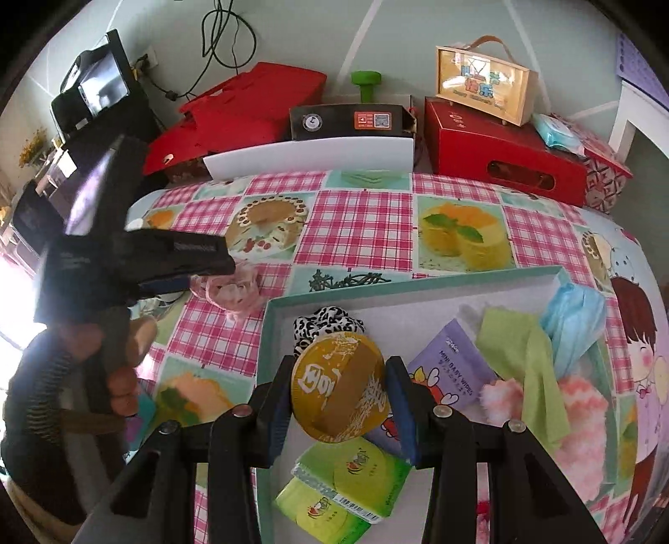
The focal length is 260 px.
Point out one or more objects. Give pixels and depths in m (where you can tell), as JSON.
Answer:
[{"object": "zebra-print scrunchie", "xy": [322, 320], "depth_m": 0.203}, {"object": "shallow teal-rimmed tray", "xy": [418, 285], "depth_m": 0.206}, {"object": "green cloth", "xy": [527, 356], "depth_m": 0.136}, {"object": "round gold disc", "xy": [339, 389], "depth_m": 0.100}, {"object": "blue face mask", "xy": [573, 310]}]

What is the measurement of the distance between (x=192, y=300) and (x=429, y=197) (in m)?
0.317

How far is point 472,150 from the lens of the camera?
34.0 centimetres

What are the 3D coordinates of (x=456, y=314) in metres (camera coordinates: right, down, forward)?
(0.104, 0.017, 0.211)

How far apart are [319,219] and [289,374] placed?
236mm

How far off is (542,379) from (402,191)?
0.882 feet

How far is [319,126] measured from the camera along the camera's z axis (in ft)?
1.135

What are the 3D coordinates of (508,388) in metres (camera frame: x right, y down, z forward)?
(0.118, 0.065, 0.142)

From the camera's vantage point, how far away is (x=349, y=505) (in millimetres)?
113

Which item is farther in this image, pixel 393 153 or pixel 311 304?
pixel 393 153

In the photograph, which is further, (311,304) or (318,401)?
(311,304)

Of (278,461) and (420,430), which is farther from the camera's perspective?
(278,461)

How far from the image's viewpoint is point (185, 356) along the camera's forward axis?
0.751 ft

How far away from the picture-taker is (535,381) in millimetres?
122

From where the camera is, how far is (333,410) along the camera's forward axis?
9.8 centimetres

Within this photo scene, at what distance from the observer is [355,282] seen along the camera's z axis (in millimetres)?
248

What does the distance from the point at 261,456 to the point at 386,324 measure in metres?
0.168

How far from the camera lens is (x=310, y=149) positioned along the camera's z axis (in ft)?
1.233
